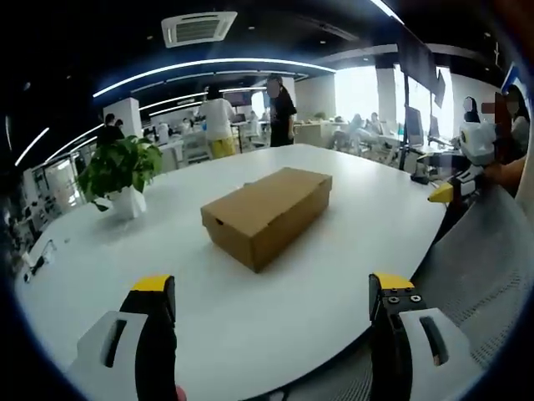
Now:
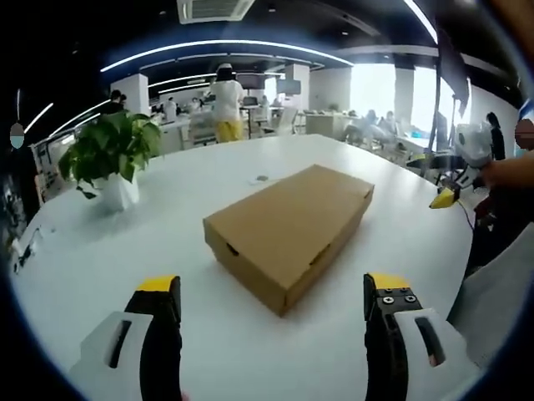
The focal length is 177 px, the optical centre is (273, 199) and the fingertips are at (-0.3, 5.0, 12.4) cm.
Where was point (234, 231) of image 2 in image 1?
[221, 211]
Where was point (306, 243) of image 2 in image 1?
[268, 212]
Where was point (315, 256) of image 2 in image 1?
[273, 219]
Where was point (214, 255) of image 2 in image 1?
[209, 236]
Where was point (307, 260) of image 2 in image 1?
[267, 221]
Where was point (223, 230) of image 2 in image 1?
[214, 211]
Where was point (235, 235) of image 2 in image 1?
[222, 213]
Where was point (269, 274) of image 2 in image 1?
[242, 231]
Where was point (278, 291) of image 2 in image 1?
[246, 242]
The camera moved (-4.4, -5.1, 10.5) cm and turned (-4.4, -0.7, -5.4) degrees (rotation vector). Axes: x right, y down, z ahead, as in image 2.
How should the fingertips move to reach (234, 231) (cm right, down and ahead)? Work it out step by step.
In image 1: (221, 211)
Lens distortion: small
With the camera's turn undone = (221, 211) rotated by (4.4, 0.7, 5.4) degrees = (223, 193)
Shift in y = 193 − 231 = -38 px
Pixels from centre = 193 − 199 = -6 px
Depth = (focal length × move down − pixels from centre × move ahead) ÷ shift = (177 × (-5.1) − (-6) × 10.5) ÷ (-38) = (-902.7 − (-63)) ÷ (-38) = -839.7 ÷ (-38) = 22.1 cm
Right of the camera ≈ -5.1 cm
Down from the camera ≈ 4.2 cm
From the fingertips = (right, down, depth) − fingertips = (-5.1, 4.2, 22.1) − (-0.3, 5.0, 12.4) = (-4.8, -0.8, 9.7) cm
If I closed now, would that point be between the fingertips? no
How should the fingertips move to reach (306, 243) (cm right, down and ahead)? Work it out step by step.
In image 1: (268, 212)
Lens distortion: small
With the camera's turn undone = (268, 212) rotated by (4.4, 0.7, 5.4) degrees = (270, 198)
Shift in y = 198 − 243 = -45 px
Pixels from centre = 198 − 199 = -1 px
Depth = (focal length × move down − pixels from centre × move ahead) ÷ shift = (177 × (-5.1) − (-1) × 10.5) ÷ (-45) = (-902.7 − (-10.5)) ÷ (-45) = -892.2 ÷ (-45) = 19.8 cm
Right of the camera ≈ 3.8 cm
Down from the camera ≈ 5.1 cm
From the fingertips = (right, down, depth) − fingertips = (3.8, 5.1, 19.8) − (-0.3, 5.0, 12.4) = (4.1, 0.1, 7.4) cm
If I closed now, would that point be between the fingertips? no
